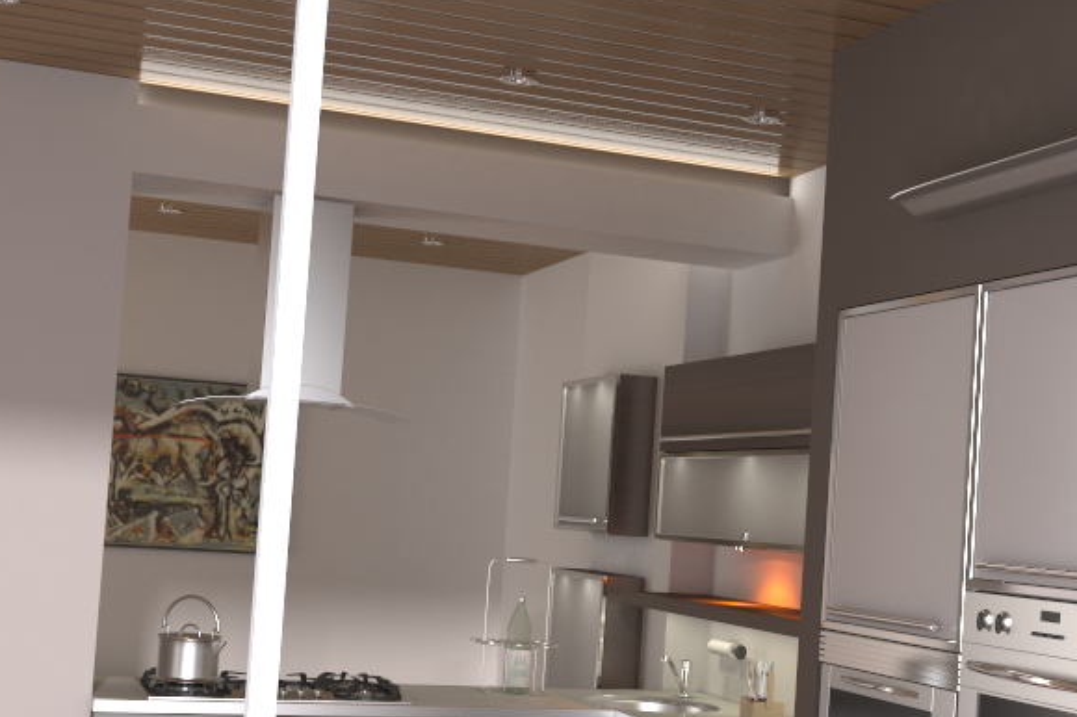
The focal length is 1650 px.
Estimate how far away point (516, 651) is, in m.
5.473
